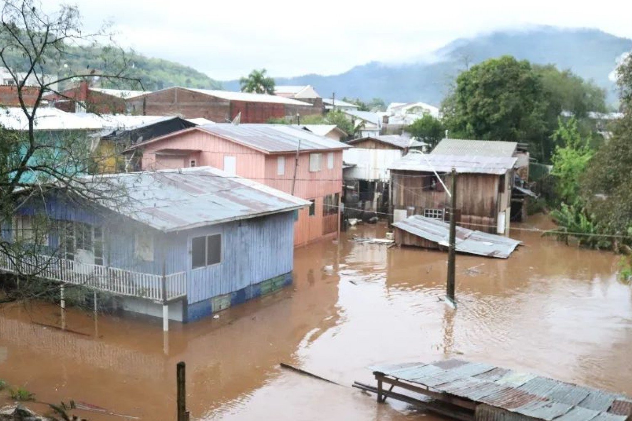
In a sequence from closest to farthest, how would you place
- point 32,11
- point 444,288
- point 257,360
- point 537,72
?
point 32,11
point 257,360
point 444,288
point 537,72

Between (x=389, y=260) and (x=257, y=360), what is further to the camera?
(x=389, y=260)

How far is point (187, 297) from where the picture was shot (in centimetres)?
1757

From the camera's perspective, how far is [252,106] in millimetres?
53705

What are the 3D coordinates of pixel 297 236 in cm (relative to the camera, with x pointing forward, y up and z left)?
(2839, -120, 85)

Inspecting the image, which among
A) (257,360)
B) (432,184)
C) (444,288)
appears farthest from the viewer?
(432,184)

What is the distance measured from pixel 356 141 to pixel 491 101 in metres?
10.2

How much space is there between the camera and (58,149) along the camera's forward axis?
10.5 m

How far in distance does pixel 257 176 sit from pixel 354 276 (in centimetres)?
651

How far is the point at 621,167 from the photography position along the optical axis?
14250 mm

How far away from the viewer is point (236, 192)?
21.2 metres

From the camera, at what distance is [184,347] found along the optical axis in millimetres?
16399

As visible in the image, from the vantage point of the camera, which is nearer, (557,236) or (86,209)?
(86,209)

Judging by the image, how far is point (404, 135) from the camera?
54394mm

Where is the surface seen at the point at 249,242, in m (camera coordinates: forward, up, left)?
(19.84, -1.02, 2.12)

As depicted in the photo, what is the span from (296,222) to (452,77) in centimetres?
2880

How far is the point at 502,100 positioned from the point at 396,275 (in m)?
21.4

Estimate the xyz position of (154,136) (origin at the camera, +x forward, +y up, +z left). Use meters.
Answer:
(32.67, 3.88, 8.47)

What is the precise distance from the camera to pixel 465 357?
1616cm

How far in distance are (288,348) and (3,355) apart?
7.14 m

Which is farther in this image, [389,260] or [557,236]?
[557,236]

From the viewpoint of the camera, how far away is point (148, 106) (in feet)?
178

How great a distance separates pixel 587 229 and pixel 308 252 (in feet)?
46.4
